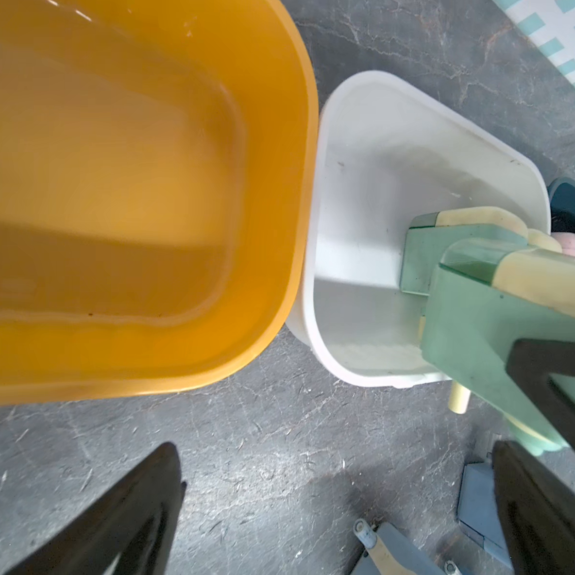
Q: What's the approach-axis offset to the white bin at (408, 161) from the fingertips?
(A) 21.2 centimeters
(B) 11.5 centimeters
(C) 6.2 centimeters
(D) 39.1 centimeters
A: A
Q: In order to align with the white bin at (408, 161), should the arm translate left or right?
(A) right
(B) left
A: A
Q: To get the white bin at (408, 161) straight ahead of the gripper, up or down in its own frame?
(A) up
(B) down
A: A
